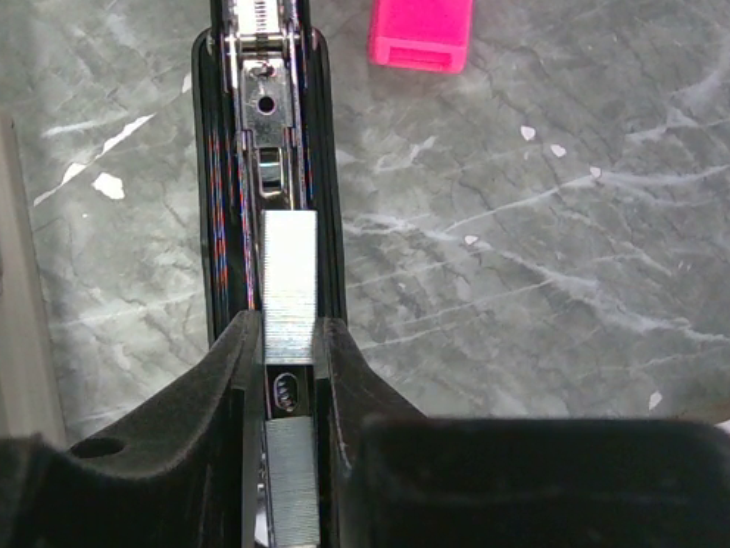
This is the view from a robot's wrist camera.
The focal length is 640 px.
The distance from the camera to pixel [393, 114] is 0.183 m.
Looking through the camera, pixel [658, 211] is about 0.199 m away.
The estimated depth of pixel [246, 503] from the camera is 0.100 m.
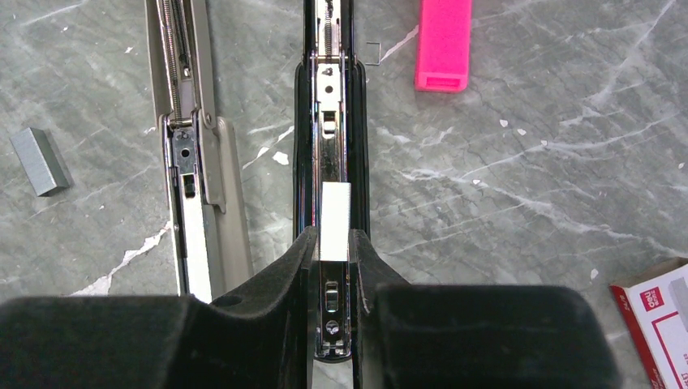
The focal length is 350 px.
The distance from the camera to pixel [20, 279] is 0.189 m.
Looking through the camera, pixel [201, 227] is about 0.163 m away.
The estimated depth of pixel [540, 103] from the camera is 0.190 m.
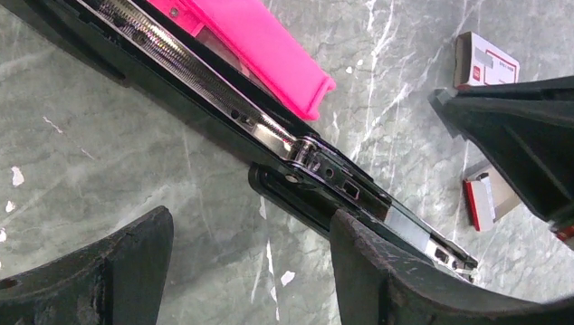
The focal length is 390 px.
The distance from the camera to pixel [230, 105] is 0.160 m.
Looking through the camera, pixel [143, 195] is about 0.159 m away.
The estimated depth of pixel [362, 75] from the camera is 0.235 m.
